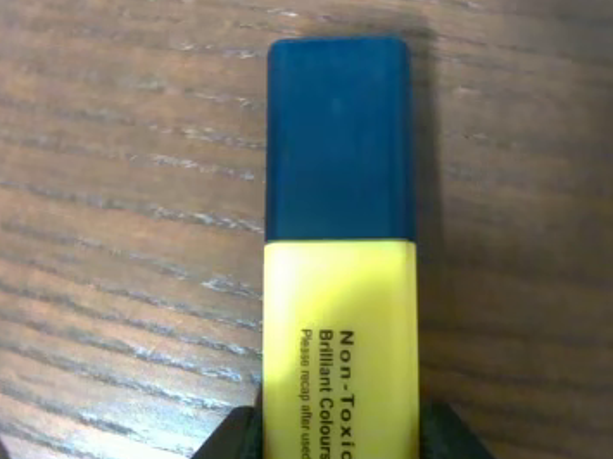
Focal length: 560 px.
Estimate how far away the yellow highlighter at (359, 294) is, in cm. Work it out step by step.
Actual span: about 2.3 cm
Endpoints: (264, 296), (414, 294)
Span in the image = sqrt((414 - 264)^2 + (296 - 294)^2) = 150 px
Depth = focal length * actual span / span in the image = 560 * 2.3 / 150 = 8.6 cm
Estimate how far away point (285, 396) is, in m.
0.084
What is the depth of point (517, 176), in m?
0.104
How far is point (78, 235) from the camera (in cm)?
10.9
